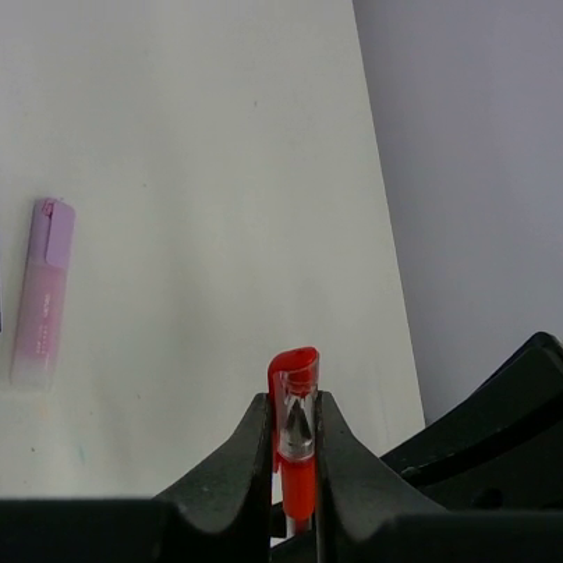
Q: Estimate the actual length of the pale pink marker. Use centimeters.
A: 11.3 centimetres
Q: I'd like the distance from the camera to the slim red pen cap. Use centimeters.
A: 13.5 centimetres
